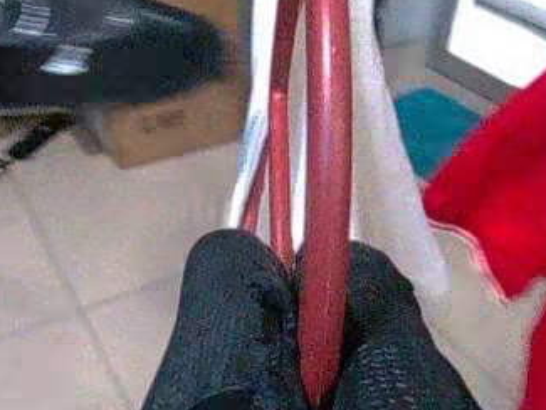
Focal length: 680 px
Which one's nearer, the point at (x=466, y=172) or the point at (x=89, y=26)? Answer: I'd say the point at (x=89, y=26).
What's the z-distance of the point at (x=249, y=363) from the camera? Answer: 2.5 inches or so.
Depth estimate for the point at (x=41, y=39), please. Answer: It's 5.2 inches away.
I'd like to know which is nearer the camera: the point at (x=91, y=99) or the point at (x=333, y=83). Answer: The point at (x=333, y=83), I think.
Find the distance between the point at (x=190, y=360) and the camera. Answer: Maybe 2.6 inches.
